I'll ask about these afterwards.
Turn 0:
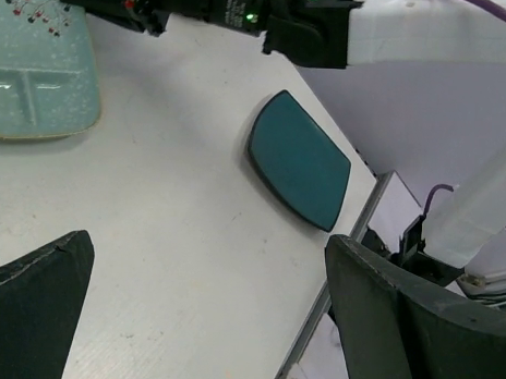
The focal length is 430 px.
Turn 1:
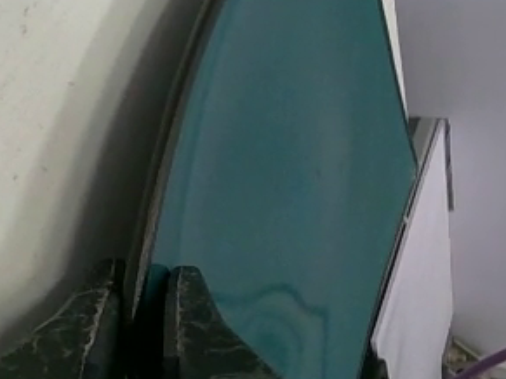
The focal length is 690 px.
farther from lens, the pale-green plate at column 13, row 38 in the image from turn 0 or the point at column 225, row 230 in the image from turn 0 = The point at column 225, row 230 in the image from turn 0
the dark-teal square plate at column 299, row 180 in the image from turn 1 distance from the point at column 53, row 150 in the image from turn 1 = 10.5 cm
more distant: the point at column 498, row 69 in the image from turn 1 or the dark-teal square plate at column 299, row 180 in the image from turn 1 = The point at column 498, row 69 in the image from turn 1
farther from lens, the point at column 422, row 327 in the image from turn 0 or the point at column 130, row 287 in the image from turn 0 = The point at column 130, row 287 in the image from turn 0
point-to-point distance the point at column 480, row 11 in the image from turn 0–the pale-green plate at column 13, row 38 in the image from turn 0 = 39.9 cm
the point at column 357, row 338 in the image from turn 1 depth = 30.2 cm
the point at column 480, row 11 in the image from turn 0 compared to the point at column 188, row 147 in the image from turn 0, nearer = The point at column 480, row 11 in the image from turn 0
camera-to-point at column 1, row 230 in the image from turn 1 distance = 11.8 cm
